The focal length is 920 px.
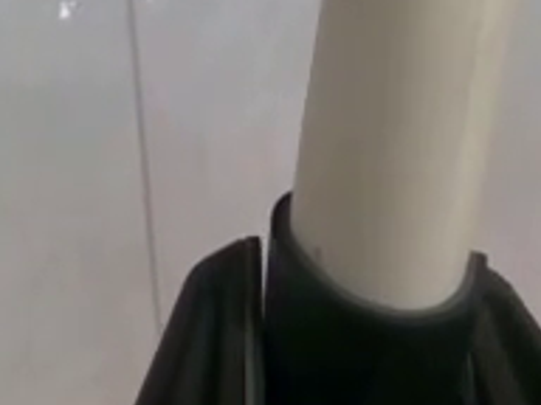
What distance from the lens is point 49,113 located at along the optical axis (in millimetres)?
480

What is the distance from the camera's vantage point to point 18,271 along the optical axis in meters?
0.51

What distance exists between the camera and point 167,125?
0.50m

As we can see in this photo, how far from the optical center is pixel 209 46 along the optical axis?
48.6 cm

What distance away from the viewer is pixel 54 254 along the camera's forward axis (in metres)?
0.51

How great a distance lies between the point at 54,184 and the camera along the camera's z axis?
49.6 centimetres

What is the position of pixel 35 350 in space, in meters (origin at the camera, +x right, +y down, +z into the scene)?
(-0.138, 0.087, 0.536)

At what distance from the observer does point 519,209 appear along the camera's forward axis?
22.48 inches

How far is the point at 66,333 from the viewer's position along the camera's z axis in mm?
535

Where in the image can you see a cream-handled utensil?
(409,40)

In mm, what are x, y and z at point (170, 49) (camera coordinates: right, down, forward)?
(-51, -76, 482)
